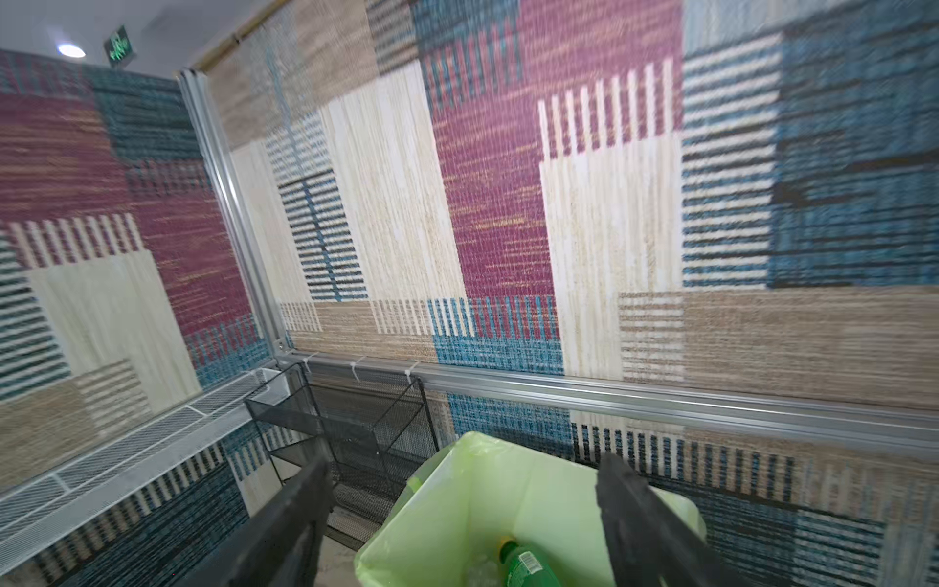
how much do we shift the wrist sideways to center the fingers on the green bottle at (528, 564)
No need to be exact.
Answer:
Right: 8 cm
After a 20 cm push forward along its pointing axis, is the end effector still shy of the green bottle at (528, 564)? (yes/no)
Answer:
No
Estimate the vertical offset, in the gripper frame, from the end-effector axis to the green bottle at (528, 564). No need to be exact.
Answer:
Down: 39 cm
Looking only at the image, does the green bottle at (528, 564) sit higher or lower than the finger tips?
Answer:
Lower
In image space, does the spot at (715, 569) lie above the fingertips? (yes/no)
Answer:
No
